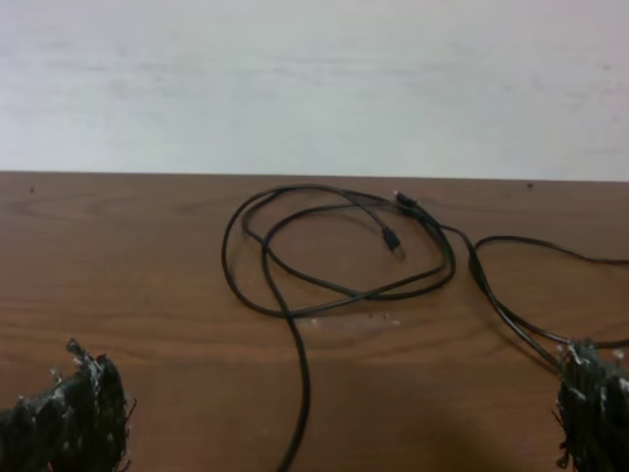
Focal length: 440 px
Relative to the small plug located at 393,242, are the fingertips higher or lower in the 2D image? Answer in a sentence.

The fingertips are lower in the 2D image.

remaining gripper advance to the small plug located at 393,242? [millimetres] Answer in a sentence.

Along the tool axis, the small plug located at 393,242 sits beyond the tool tip by 351 mm.

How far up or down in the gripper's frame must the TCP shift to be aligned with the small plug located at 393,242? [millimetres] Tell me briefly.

It's 124 mm down in the gripper's frame.

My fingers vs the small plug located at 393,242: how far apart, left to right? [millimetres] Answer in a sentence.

The off-center distance of the small plug located at 393,242 from the gripper centerline is 61 mm right.

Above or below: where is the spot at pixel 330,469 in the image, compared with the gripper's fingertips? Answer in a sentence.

In the image, the spot at pixel 330,469 is below the gripper's fingertips.

